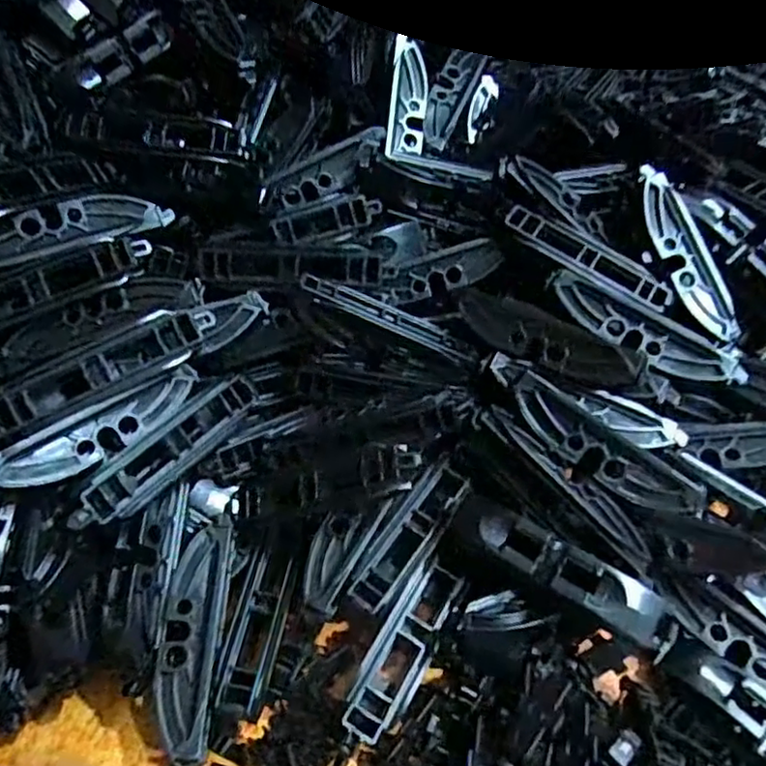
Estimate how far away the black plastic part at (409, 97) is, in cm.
30.4
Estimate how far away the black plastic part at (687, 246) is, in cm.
26.6
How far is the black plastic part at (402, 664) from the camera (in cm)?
22.3
